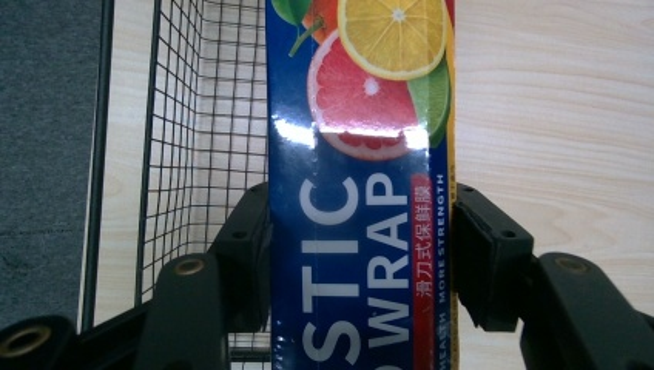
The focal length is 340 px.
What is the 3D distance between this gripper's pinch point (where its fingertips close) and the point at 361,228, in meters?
0.032

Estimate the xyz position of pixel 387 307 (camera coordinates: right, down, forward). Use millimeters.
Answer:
(15, 30, 81)

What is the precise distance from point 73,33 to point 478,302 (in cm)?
113.7

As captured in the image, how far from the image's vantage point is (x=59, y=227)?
876mm

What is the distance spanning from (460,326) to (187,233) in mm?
222

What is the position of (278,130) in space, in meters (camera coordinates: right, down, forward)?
(-0.012, -0.014, 0.084)

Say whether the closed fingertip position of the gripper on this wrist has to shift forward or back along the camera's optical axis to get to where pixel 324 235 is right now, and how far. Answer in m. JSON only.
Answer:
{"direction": "back", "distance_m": 0.031}

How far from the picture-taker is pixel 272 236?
84 mm

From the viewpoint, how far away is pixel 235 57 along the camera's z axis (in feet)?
0.778

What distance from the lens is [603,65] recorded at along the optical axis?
10.59 inches

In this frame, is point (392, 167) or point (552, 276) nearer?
point (552, 276)

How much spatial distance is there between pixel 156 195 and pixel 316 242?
0.193m

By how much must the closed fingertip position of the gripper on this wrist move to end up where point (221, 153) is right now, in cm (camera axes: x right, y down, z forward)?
(-8.5, -3.0, 12.5)

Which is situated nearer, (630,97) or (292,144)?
(292,144)

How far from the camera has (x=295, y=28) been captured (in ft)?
0.274

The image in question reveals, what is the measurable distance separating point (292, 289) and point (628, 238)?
32.7 cm

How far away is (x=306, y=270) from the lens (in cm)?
8.2

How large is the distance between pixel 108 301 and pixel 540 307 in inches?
10.56

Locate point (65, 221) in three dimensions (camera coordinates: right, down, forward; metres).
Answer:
(-0.691, 0.095, 0.877)

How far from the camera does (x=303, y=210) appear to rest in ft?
0.272

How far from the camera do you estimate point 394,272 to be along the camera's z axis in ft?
0.266

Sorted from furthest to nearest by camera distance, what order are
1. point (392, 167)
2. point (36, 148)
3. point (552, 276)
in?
1. point (36, 148)
2. point (392, 167)
3. point (552, 276)

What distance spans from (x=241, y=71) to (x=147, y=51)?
0.218 feet

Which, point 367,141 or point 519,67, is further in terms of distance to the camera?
point 519,67

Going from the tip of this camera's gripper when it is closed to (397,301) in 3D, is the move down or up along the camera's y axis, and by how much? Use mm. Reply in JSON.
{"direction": "down", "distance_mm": 21}

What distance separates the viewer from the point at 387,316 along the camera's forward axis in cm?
8.1

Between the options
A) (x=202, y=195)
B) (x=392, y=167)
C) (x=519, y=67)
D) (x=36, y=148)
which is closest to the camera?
(x=392, y=167)
